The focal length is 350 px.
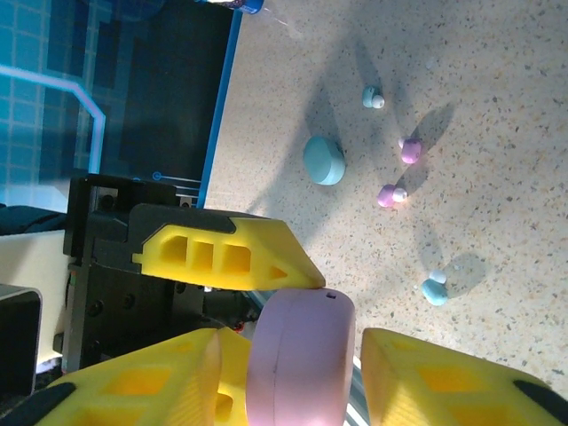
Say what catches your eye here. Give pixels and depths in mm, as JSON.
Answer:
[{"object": "light blue bud", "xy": [373, 97], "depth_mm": 338}, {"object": "pink charging case", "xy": [300, 355], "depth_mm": 92}, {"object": "table", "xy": [497, 71], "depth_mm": 251}]

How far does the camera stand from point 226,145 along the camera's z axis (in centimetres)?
65.3

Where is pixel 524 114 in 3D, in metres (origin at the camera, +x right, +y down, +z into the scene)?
(0.163, -0.070, 0.235)

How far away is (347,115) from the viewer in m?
0.382

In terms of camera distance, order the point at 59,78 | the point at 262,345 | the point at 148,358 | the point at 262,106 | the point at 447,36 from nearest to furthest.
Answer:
the point at 148,358
the point at 262,345
the point at 447,36
the point at 262,106
the point at 59,78

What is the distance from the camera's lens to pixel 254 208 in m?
0.545

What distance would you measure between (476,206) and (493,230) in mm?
22

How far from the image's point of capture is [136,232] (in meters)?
0.126

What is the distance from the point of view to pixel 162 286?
0.538ft

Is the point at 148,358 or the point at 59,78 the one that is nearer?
the point at 148,358

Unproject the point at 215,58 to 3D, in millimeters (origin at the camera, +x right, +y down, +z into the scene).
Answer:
(-146, -329, 719)

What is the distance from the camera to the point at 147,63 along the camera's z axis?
65.8 cm

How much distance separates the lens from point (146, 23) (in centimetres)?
63.7

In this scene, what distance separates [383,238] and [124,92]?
57.4 cm

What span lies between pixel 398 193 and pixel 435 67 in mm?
111

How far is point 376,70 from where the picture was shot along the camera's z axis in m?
0.351

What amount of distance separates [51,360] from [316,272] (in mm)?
119

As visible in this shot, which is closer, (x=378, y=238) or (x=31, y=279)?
(x=31, y=279)
